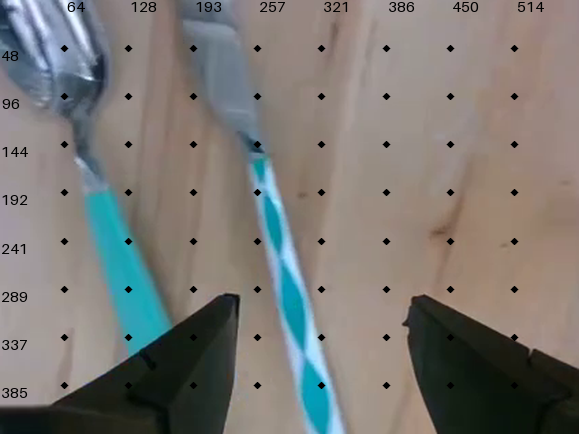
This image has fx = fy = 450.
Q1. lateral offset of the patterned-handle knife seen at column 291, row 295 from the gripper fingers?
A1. 1.0 cm to the left.

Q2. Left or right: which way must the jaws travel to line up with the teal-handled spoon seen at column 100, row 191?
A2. Left.

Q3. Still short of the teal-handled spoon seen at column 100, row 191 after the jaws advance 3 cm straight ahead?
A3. Yes.

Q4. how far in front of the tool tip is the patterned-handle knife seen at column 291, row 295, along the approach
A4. 4.8 cm.

